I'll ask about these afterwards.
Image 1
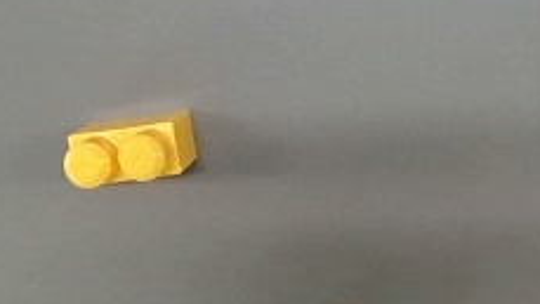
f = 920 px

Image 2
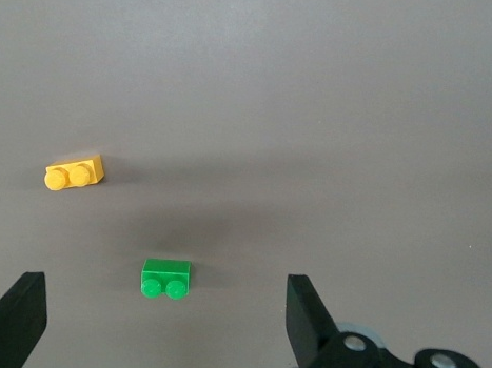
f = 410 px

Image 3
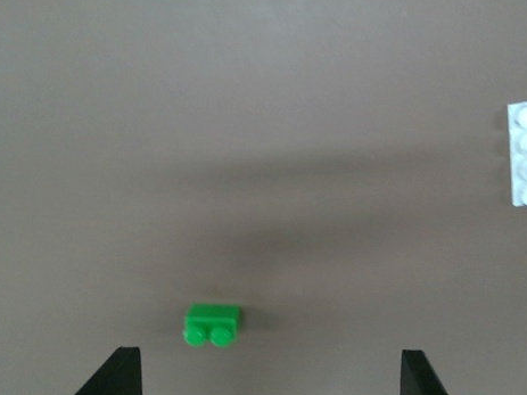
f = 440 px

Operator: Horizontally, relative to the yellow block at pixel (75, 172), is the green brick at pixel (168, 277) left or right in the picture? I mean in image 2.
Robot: right
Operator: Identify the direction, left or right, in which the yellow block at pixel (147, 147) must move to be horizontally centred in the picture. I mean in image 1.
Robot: right
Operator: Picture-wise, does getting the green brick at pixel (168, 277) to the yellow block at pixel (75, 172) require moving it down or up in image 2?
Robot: up
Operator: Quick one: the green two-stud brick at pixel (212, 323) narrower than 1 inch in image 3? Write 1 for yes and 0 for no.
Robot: 0
